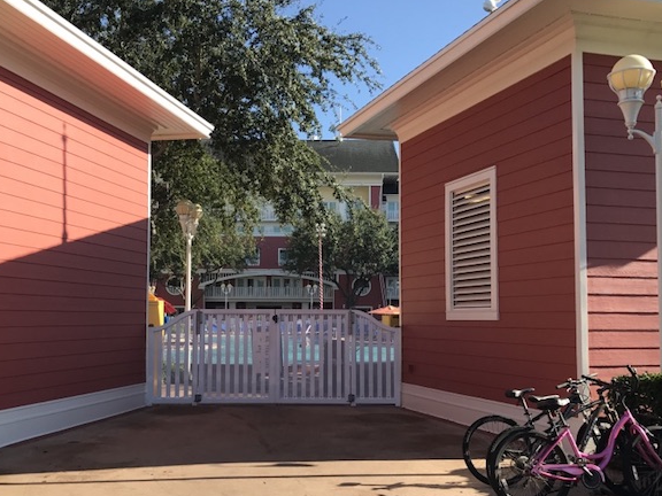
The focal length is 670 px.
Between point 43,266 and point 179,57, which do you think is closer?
point 43,266

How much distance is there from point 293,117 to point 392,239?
3359 centimetres

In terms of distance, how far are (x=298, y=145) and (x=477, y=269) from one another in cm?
633

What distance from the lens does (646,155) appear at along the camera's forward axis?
713cm

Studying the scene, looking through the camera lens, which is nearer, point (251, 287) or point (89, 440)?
point (89, 440)

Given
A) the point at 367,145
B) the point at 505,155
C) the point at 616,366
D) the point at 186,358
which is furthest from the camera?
the point at 367,145

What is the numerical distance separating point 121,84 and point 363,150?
43.5 meters

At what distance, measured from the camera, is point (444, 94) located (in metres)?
9.37

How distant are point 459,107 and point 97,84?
4.80 m

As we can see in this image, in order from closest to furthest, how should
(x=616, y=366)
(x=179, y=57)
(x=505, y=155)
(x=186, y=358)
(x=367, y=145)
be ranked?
1. (x=616, y=366)
2. (x=505, y=155)
3. (x=186, y=358)
4. (x=179, y=57)
5. (x=367, y=145)

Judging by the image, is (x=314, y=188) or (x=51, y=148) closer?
(x=51, y=148)

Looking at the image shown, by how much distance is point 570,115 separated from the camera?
23.3ft

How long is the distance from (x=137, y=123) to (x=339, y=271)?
4090 cm

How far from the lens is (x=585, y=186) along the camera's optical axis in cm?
693

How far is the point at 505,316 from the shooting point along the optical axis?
800 centimetres

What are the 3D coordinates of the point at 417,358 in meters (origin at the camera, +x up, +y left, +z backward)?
(-1.65, -1.28, -10.03)

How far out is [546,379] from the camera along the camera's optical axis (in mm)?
7204

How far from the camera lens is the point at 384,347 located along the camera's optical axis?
34.6 ft

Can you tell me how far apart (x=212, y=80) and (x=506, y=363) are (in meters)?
8.35

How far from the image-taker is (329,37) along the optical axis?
14288 millimetres

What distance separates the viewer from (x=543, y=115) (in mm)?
7532

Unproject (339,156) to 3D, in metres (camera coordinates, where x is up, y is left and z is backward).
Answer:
(6.72, -0.59, -50.11)

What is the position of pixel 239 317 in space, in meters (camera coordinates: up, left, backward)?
(-1.11, 1.46, -10.58)
